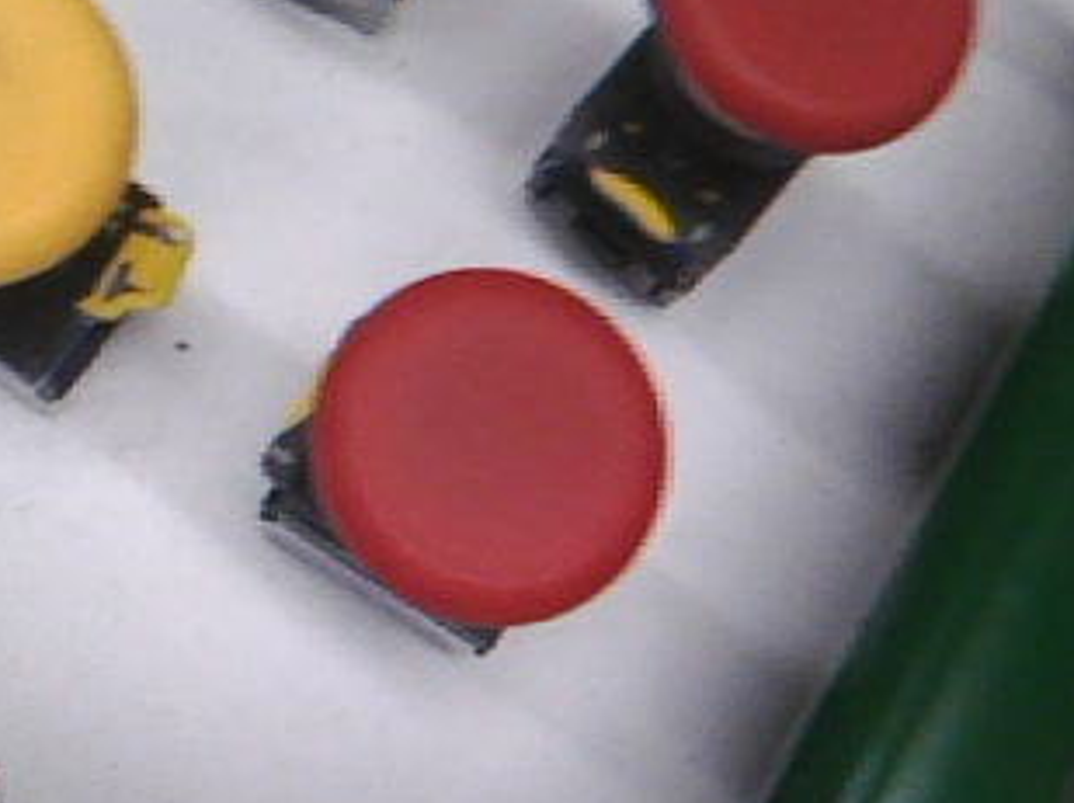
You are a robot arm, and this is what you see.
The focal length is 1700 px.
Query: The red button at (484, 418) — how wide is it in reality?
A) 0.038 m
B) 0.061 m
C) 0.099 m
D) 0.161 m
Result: A)
